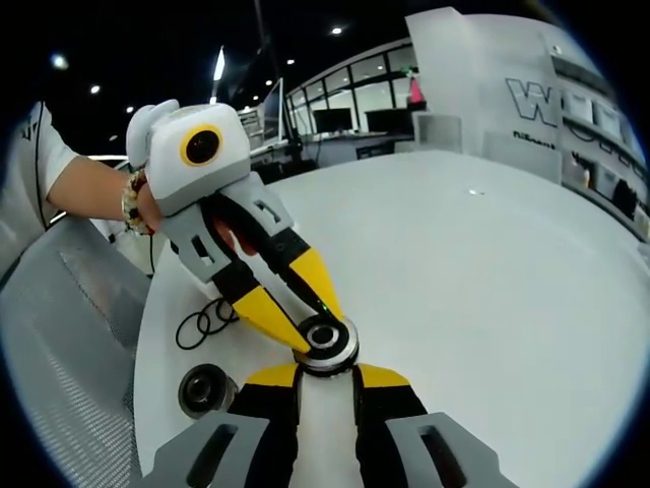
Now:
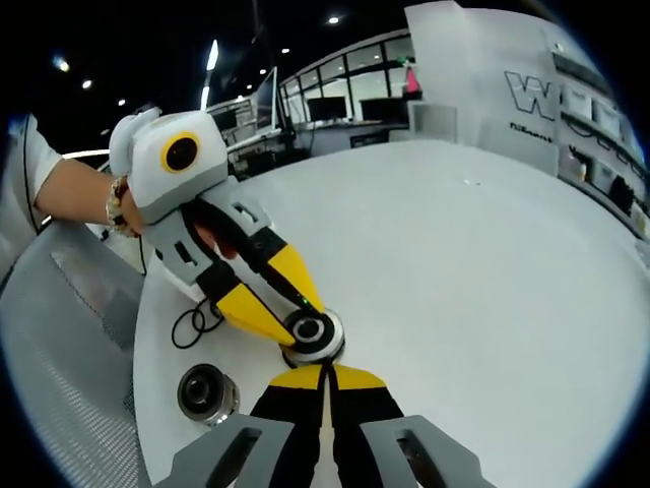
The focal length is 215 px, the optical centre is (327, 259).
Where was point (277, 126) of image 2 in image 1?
[284, 137]
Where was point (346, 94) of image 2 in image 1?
[352, 105]
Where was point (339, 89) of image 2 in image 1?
[345, 101]
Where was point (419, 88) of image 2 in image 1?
[423, 99]
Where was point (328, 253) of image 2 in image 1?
[334, 259]
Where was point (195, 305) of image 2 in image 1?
[202, 308]
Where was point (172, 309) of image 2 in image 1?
[179, 310]
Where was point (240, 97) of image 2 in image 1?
[246, 108]
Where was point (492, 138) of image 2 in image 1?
[496, 148]
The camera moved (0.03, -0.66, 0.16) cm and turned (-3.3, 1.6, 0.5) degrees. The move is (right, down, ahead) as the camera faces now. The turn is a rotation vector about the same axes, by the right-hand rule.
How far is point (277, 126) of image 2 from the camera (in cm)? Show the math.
Match in image 1: (284, 137)
Lens distortion: too large to triangulate
Depth by eye ≈ 61.4 cm
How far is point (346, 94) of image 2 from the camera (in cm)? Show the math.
Match in image 1: (352, 105)
Lens distortion: too large to triangulate
Depth by eye ≈ 322.9 cm
